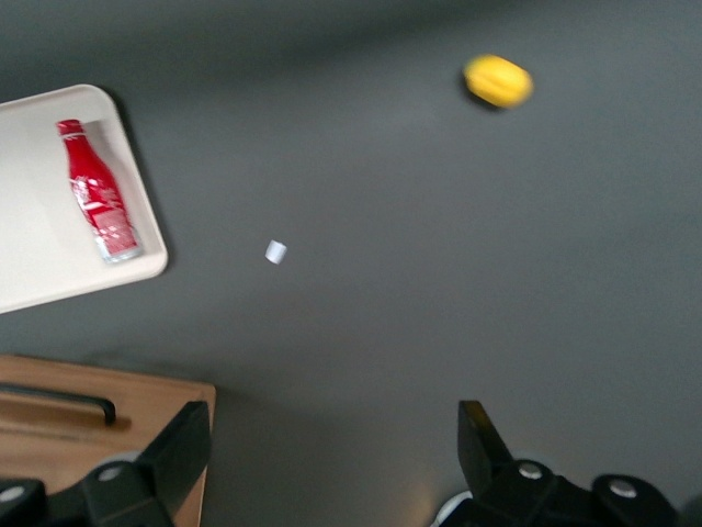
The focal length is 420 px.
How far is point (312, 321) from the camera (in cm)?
64.1
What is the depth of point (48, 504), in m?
0.09
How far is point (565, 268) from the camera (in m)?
0.64
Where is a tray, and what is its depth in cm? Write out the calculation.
Position in the image: (44, 253)
Opposite edges: (39, 94), (86, 292)
Size in pixels = √((86 - 39)² + (292 - 94)²) = 204 px
Real size ≈ 27.2 cm
Distance = focal length × real size / size in pixels = 420 × 27.2 / 204 = 56.0 cm
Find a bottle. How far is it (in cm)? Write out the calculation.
Position in the image: (99, 203)
Opposite edges: (62, 121), (128, 257)
Size in pixels = √((128 - 62)² + (257 - 121)²) = 151 px
Real size ≈ 19.3 cm
Distance = focal length × real size / size in pixels = 420 × 19.3 / 151 = 53.7 cm
